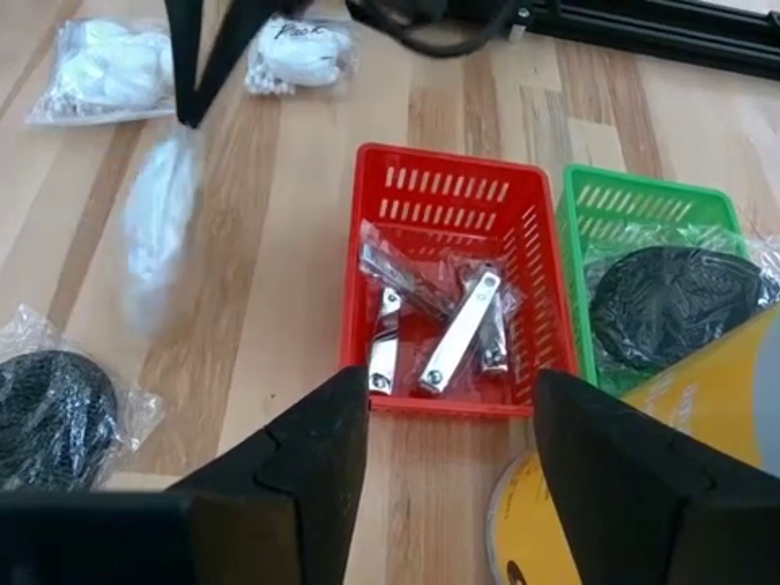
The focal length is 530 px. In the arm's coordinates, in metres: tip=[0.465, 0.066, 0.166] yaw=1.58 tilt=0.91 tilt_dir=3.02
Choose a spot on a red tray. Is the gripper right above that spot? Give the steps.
Red tray: at (446, 202)
Where the gripper would land: (362, 514)
Offset right in the image ~ 0.042 m
Offset up in the image ~ 0.180 m
Image right, in the arm's axes = (cos(yaw), sin(yaw)) = (cos(1.58), sin(1.58)) = (-0.009, 1.000)
Image up, in the arm's axes = (-sin(yaw), cos(yaw)) = (-1.000, -0.009)
Move = offset right * image right + offset up * image up = 0.042 * (-0.009, 1.000) + 0.180 * (-1.000, -0.009) = (-0.180, 0.040) m
Target = tip + move = (0.465, 0.066) + (-0.180, 0.040) = (0.285, 0.106) m
Length of the move = sqrt((-0.180)**2 + 0.040**2) = 0.184 m
Lined up (within 0.02 m)? 0.184 >= 0.02, so no
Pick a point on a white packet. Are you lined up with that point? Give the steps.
White packet: at (111, 86)
Where the gripper would land: (362, 514)
Offset right in the image ~ -0.177 m
Offset up in the image ~ 0.247 m
Image right, in the arm's axes = (cos(yaw), sin(yaw)) = (cos(1.58), sin(1.58)) = (-0.009, 1.000)
Image up, in the arm's axes = (-sin(yaw), cos(yaw)) = (-1.000, -0.009)
Move = offset right * image right + offset up * image up = -0.177 * (-0.009, 1.000) + 0.247 * (-1.000, -0.009) = (-0.245, -0.179) m
Target = tip + move = (0.465, 0.066) + (-0.245, -0.179) = (0.220, -0.113) m
Length of the move = sqrt((-0.245)**2 + (-0.179)**2) = 0.303 m
Lined up (within 0.02 m)? 0.303 >= 0.02, so no
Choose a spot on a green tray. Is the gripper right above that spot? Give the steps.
Green tray: at (613, 200)
Where the gripper would land: (362, 514)
Offset right in the image ~ 0.150 m
Offset up in the image ~ 0.187 m
Image right, in the arm's axes = (cos(yaw), sin(yaw)) = (cos(1.58), sin(1.58)) = (-0.009, 1.000)
Image up, in the arm's axes = (-sin(yaw), cos(yaw)) = (-1.000, -0.009)
Move = offset right * image right + offset up * image up = 0.150 * (-0.009, 1.000) + 0.187 * (-1.000, -0.009) = (-0.188, 0.148) m
Target = tip + move = (0.465, 0.066) + (-0.188, 0.148) = (0.277, 0.214) m
Length of the move = sqrt((-0.188)**2 + 0.148**2) = 0.239 m
Lined up (within 0.02 m)? 0.239 >= 0.02, so no
